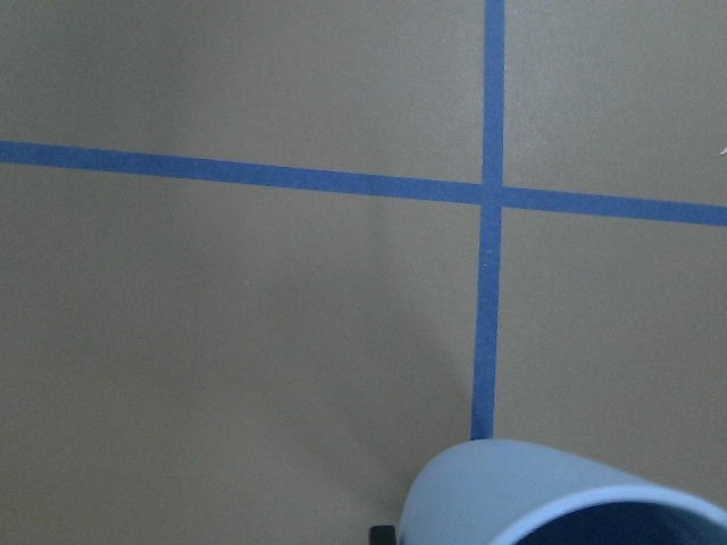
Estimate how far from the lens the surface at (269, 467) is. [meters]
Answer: 0.226
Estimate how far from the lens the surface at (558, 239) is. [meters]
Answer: 0.248
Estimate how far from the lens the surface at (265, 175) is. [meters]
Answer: 0.242
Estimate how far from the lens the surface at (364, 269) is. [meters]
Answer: 0.240
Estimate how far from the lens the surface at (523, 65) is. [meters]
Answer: 0.259
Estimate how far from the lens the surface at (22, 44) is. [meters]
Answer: 0.243
